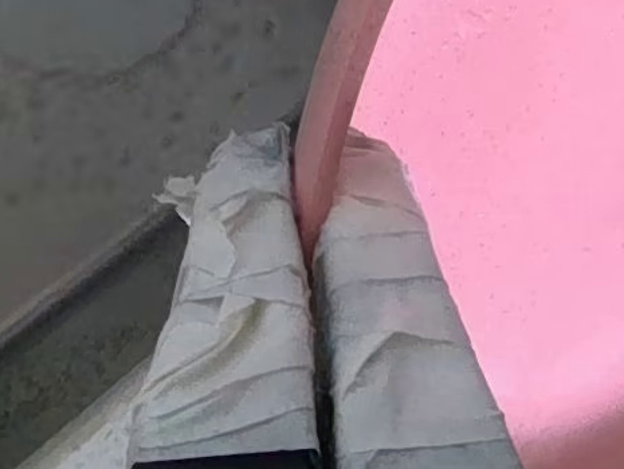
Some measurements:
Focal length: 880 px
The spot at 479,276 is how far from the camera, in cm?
17.8 cm
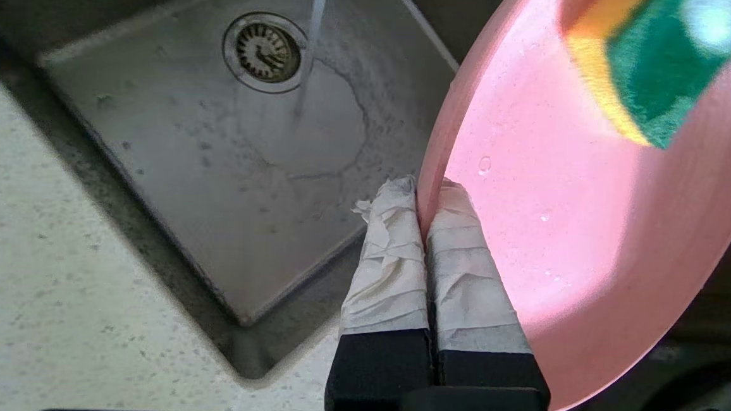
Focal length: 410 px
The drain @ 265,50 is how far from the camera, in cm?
57.6 cm
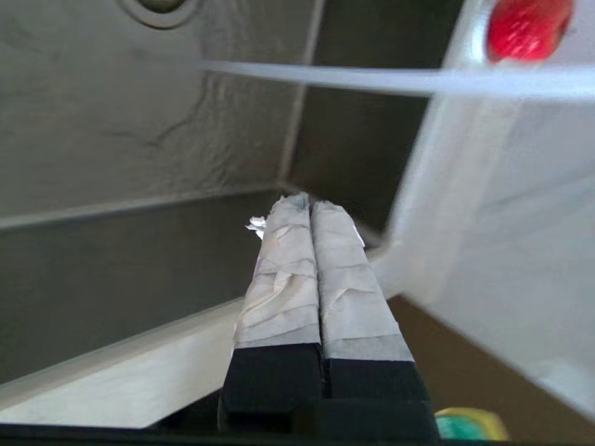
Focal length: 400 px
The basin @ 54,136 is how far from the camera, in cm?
40.1 cm
